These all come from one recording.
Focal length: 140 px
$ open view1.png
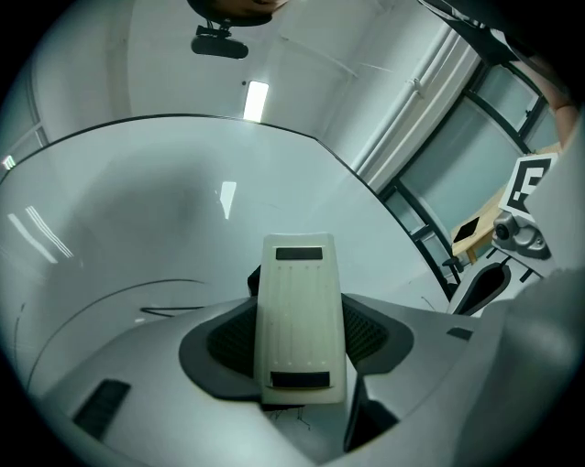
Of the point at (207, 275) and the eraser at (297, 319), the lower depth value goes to the eraser at (297, 319).
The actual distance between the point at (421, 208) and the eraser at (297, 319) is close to 86 inches.
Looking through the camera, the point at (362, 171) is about 68 inches away.
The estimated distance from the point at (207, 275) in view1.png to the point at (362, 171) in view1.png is 84 inches.
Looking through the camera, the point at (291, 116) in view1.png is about 62 inches away.
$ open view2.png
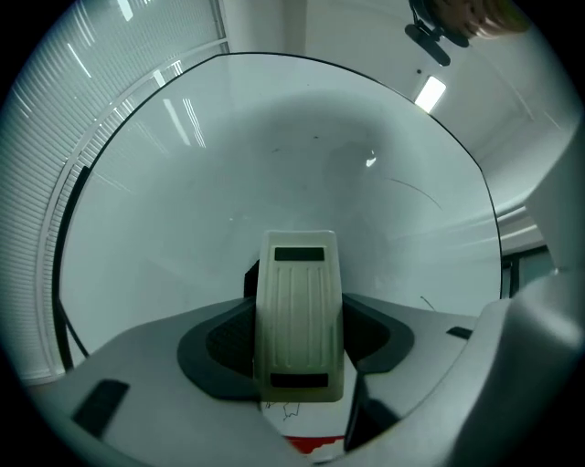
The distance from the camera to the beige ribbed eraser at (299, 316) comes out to 3 inches.
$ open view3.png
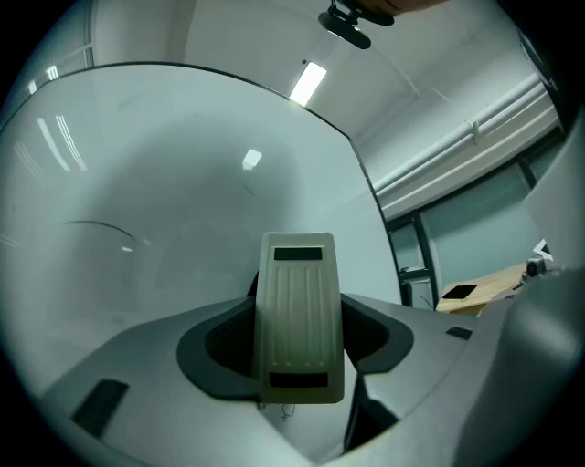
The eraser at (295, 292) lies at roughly 3 inches from the camera.
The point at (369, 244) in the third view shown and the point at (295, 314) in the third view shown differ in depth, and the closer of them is the point at (295, 314) in the third view shown.
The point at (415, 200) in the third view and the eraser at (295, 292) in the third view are 79 inches apart.
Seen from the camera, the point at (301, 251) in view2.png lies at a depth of 4 inches.
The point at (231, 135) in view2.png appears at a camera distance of 6 inches.
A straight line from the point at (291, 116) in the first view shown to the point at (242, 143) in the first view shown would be 78 inches long.
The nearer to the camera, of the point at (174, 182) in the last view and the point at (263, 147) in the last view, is the point at (174, 182) in the last view.
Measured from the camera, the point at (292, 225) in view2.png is 5 inches away.
